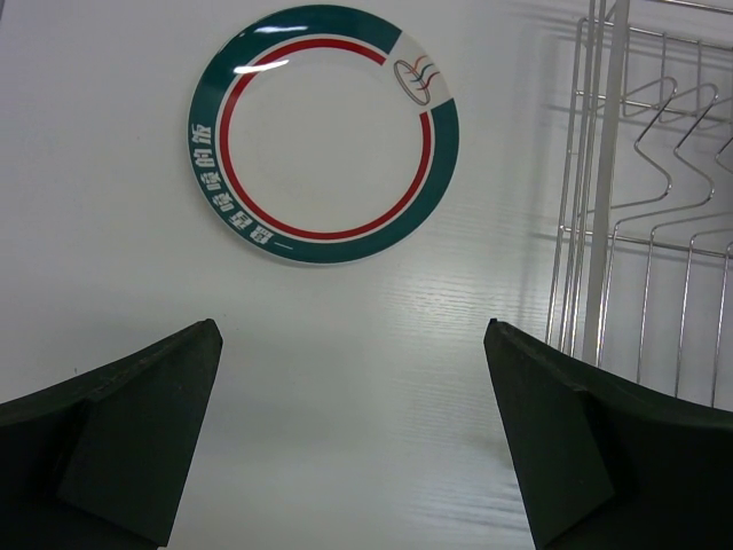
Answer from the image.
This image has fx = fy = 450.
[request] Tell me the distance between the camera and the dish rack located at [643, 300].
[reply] 13.8 inches
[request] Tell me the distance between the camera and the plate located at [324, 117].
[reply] 13.6 inches
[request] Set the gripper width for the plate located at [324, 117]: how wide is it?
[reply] 7.8 inches
